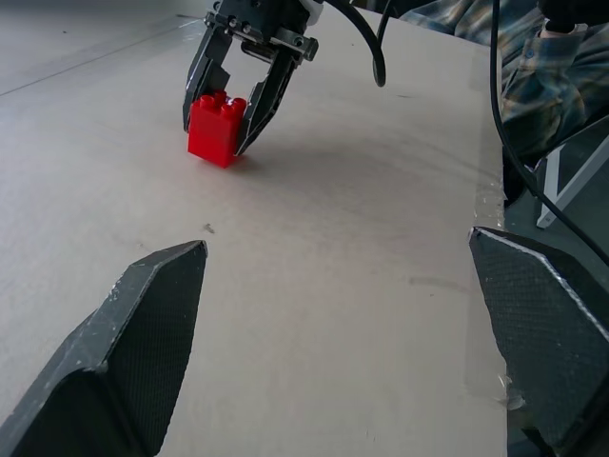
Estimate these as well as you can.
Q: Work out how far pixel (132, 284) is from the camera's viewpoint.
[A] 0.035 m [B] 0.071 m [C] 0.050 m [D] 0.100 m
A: [B] 0.071 m
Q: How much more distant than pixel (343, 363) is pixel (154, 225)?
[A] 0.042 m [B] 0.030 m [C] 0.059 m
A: [A] 0.042 m
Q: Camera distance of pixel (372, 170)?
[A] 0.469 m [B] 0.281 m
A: [B] 0.281 m
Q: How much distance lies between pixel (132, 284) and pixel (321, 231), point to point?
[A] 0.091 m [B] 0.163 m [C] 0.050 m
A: [B] 0.163 m
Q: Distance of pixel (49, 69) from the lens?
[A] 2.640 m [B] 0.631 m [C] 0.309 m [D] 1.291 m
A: [C] 0.309 m
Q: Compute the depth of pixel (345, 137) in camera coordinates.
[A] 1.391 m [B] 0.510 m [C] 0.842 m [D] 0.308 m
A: [D] 0.308 m
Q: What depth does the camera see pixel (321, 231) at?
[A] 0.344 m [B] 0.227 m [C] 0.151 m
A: [B] 0.227 m
